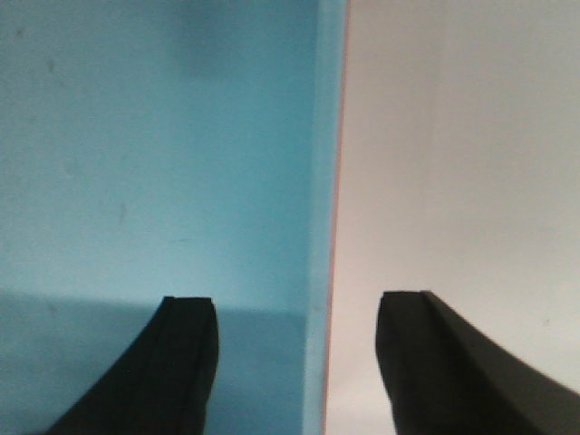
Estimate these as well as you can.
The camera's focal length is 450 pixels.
[INFO] depth reading for pixel [117, 326]: 8.7 inches.
[INFO] nearer of pixel [440, 358] and pixel [390, 138]: Pixel [440, 358].
[INFO] z offset pixel [340, 333] from pixel [533, 132]: 1.3 inches.
[INFO] lens-to-pixel [341, 279] distance: 8.6 inches.
